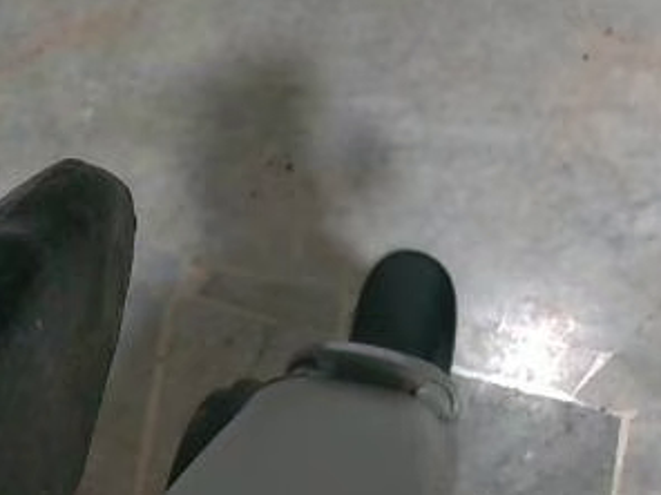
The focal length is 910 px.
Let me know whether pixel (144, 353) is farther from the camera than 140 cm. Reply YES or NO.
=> NO
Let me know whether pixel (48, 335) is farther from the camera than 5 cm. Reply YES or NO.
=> YES
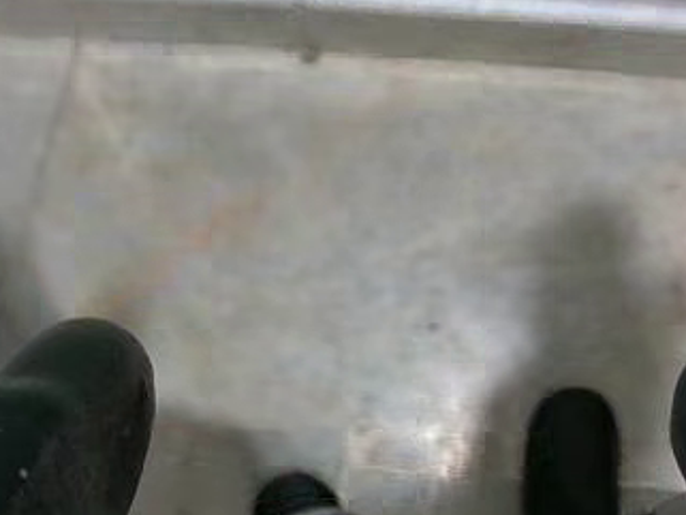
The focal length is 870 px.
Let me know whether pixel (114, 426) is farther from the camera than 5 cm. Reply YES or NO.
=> YES
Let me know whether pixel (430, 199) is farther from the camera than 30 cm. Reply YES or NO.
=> YES
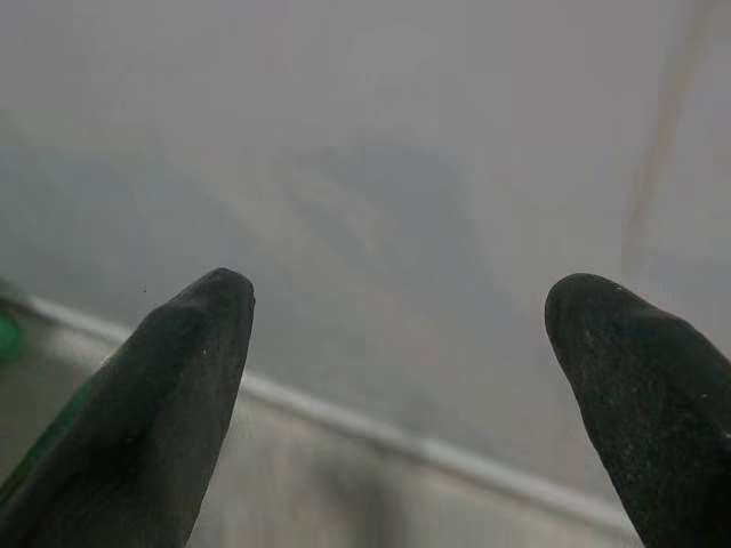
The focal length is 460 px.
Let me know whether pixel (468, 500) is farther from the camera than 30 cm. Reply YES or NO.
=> YES
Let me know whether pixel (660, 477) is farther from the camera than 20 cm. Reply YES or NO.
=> NO
